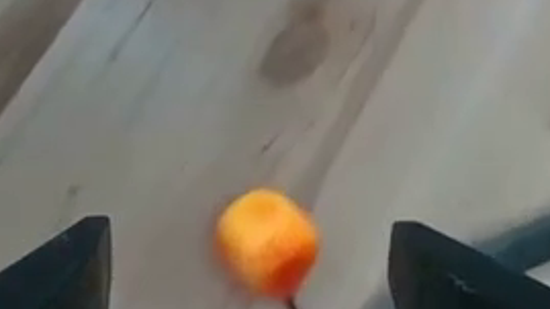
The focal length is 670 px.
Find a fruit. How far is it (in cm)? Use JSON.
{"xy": [268, 244], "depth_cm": 18.9}
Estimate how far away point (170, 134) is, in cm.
20.9
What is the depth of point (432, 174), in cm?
23.4
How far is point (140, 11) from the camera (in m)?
0.209
